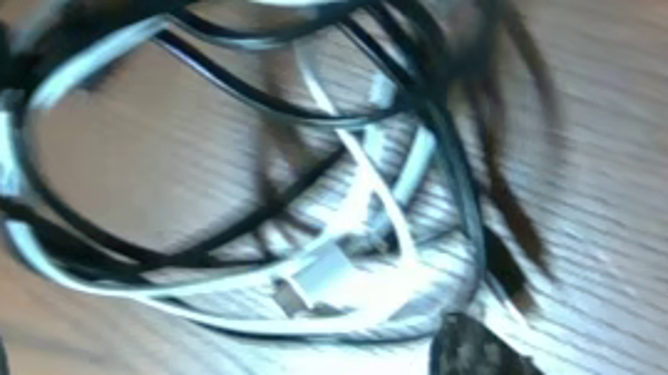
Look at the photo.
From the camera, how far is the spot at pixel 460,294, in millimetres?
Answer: 252
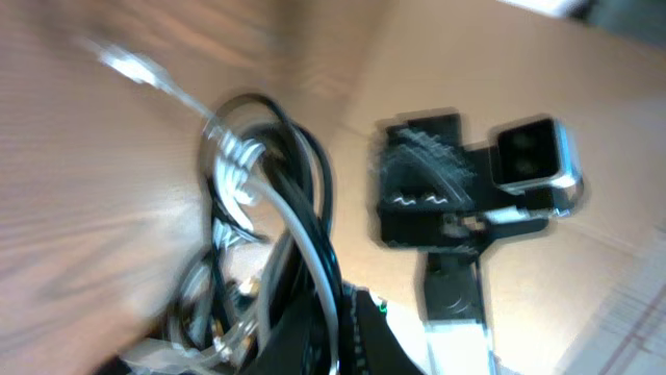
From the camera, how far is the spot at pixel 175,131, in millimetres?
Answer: 343
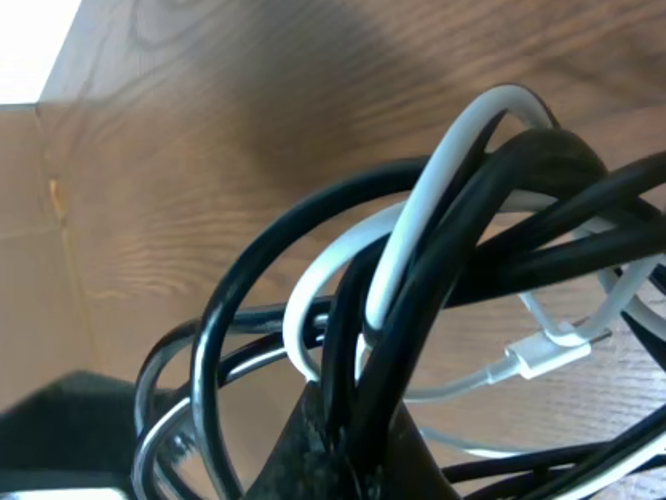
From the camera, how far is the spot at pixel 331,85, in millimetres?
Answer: 284
